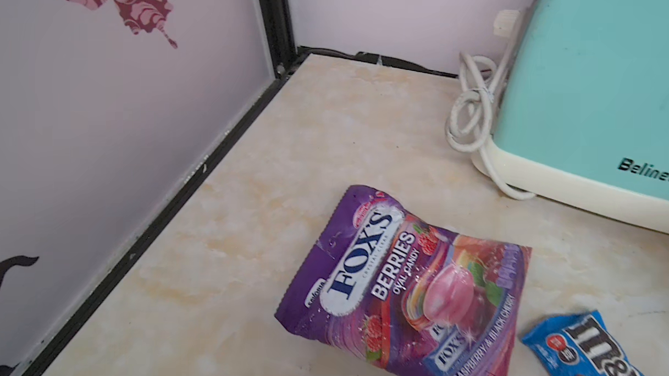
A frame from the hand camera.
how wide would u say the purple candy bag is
0.153 m, roughly.

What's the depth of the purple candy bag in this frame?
It's 0.250 m away.

